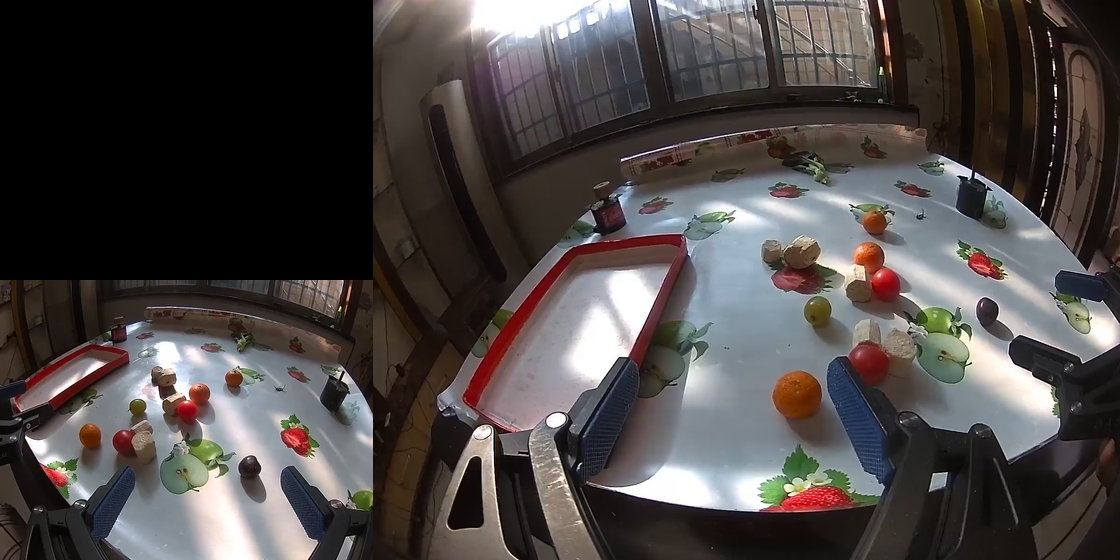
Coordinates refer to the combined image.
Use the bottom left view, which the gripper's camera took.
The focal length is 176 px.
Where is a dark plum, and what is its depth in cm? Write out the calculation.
Location: (249, 466)
Edges: (239, 473), (259, 462)
Size in the image = √((259 - 239)² + (473 - 462)²) = 23 px
Physical size ≈ 2.6 cm
Depth = focal length × physical size / size in the image = 176 × 2.6 / 23 = 19.9 cm
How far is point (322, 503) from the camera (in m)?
0.062
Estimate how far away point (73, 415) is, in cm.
25.5
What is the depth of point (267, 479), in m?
0.207
